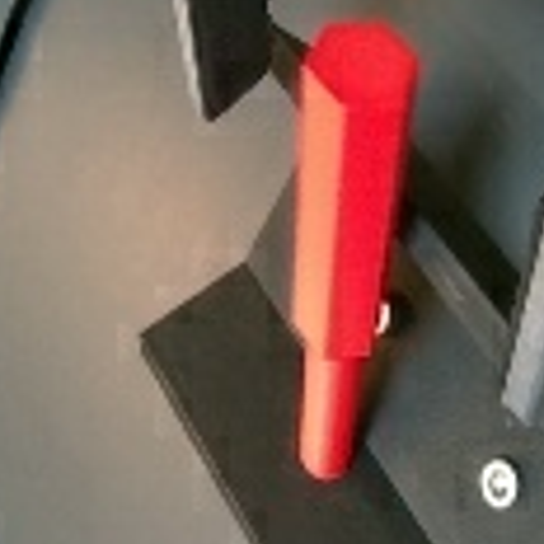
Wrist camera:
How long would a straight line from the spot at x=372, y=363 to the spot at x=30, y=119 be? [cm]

Around 18.5cm, point to point.

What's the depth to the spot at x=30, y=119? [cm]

I'd say 32.5cm.

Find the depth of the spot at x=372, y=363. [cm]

The camera is 21.5cm from the spot at x=372, y=363.

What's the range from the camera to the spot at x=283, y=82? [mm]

Roughly 187mm from the viewpoint.

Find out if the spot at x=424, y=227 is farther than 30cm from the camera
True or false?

false

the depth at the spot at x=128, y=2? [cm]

About 29.2cm from the camera.

